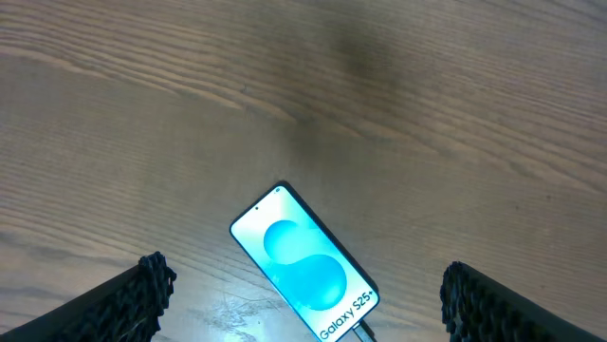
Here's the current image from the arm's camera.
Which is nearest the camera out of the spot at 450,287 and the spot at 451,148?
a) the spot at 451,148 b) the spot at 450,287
b
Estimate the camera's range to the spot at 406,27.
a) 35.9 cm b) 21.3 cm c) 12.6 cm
a
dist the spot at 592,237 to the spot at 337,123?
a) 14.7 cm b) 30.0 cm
b
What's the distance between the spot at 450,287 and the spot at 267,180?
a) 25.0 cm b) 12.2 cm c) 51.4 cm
a
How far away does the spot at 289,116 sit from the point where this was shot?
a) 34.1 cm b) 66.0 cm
a
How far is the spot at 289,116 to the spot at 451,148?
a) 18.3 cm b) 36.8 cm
a
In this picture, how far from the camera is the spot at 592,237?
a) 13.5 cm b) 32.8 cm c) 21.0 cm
b
